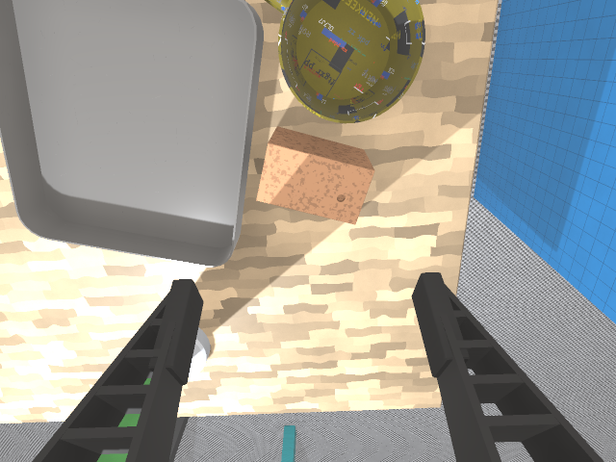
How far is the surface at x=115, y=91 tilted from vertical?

about 90 degrees

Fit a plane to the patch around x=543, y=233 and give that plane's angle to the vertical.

about 0 degrees

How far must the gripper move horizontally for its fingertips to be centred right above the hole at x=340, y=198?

about 3 cm

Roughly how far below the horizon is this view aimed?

about 63 degrees

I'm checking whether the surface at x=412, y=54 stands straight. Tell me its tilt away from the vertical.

about 2 degrees

